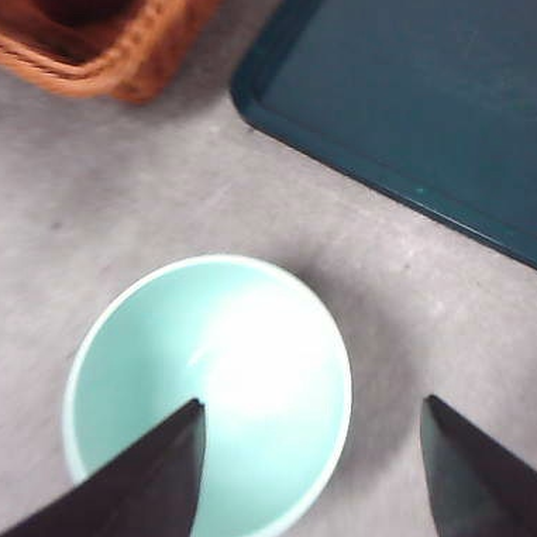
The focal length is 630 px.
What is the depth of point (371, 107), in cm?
34.2
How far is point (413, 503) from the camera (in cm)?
28.0
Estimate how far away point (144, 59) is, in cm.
31.5
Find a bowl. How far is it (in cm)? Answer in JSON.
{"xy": [229, 331], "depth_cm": 31.7}
